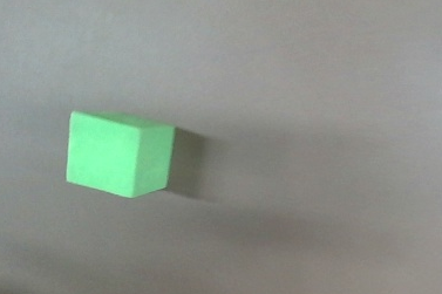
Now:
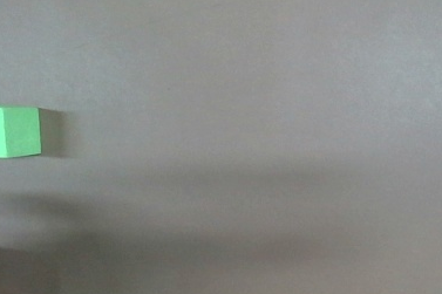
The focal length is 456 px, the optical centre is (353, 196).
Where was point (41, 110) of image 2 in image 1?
[178, 130]
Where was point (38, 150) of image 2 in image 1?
[163, 183]
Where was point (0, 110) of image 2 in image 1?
[137, 132]
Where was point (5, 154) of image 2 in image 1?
[131, 191]
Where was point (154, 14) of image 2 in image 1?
[359, 24]
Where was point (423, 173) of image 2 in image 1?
out of view
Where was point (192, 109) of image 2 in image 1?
[385, 163]
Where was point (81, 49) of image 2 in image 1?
[247, 56]
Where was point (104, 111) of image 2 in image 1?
[262, 145]
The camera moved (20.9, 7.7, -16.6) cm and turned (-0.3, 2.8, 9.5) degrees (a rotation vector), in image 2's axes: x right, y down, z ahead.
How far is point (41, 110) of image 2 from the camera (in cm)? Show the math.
Same point in image 1: (178, 130)
Lens distortion: small
With the camera's turn undone = (178, 130) rotated by (0.3, -2.8, -9.5) degrees = (143, 158)
Parallax in x = 143 - 41 = 102 px
Pixels from centre = 143 - 353 = -210 px
Depth = (focal length * move right - pixels from centre * move ahead) / parallax = (456 * 20.9 - (-210) * (-16.6)) / 102 = (9530.4 - 3486) / 102 = 6044.4 / 102 = 59.3 cm
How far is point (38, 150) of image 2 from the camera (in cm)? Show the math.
Same point in image 1: (163, 183)
Lens distortion: too large to triangulate
Estimated depth ≈ 57.9 cm
